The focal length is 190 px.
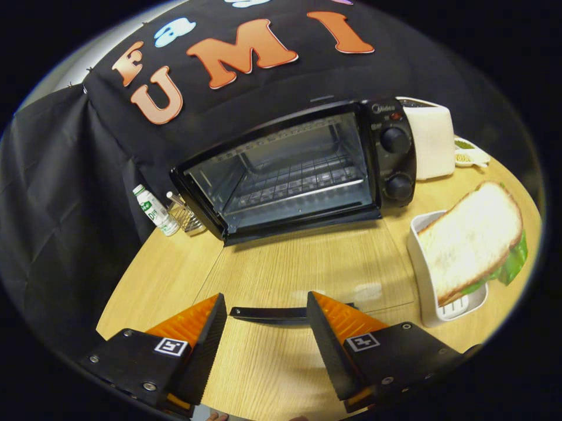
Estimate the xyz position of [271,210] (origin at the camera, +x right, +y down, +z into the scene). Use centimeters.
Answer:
(-1.5, -0.1, 32.0)

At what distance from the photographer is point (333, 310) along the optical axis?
0.104 m

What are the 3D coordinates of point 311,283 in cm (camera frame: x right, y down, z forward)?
(4.1, 10.8, 22.8)

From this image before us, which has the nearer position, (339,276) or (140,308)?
(339,276)

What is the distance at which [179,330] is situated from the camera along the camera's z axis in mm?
74

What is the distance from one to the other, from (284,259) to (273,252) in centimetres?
2.6

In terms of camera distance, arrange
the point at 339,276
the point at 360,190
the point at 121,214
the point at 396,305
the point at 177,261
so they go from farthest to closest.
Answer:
the point at 121,214, the point at 177,261, the point at 360,190, the point at 339,276, the point at 396,305

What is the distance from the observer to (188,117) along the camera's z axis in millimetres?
603

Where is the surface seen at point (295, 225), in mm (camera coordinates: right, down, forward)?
(22, 27, 289)

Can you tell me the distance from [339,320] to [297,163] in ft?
1.242

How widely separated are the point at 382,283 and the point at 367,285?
1.9 centimetres

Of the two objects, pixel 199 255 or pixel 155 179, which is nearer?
pixel 199 255

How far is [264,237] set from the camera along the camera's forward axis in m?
0.304

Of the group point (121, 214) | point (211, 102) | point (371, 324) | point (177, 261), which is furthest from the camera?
point (121, 214)

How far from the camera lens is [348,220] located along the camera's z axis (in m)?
0.259

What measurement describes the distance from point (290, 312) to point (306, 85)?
0.684m

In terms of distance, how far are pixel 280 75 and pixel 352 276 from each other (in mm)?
666

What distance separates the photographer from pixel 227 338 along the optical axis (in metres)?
0.202

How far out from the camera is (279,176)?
15.67 inches

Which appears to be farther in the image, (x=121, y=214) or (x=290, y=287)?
(x=121, y=214)

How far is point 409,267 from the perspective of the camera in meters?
0.187

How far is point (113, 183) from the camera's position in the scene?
2.243 ft

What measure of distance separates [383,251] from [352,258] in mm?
44
